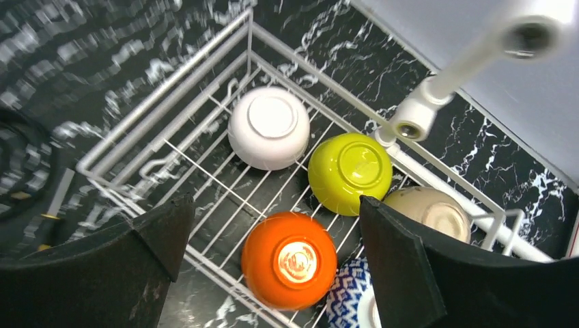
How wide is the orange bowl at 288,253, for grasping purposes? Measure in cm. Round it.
Somewhere near 11 cm.
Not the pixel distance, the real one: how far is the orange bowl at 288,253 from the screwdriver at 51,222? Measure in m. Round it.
roughly 0.30 m
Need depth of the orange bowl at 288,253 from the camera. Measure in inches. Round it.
12 in from the camera.
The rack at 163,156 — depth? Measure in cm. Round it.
It's roughly 42 cm from the lens.
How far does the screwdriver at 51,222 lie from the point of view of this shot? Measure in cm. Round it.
About 37 cm from the camera.
